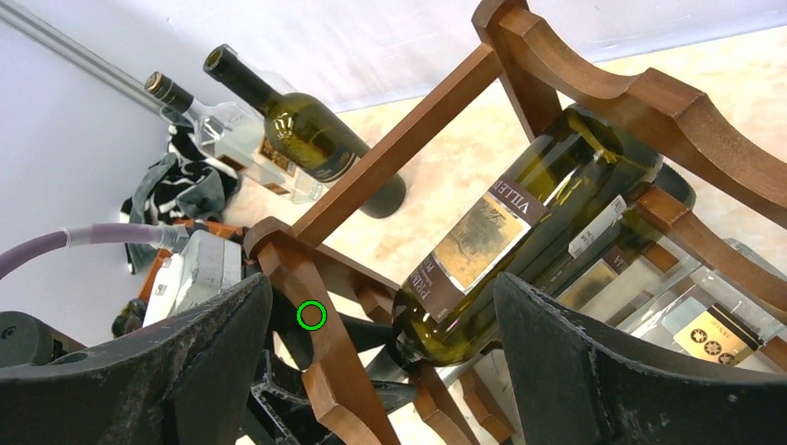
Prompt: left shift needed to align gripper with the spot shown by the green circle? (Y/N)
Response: Y.

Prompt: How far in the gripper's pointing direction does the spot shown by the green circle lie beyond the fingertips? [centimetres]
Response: 3.5 centimetres.

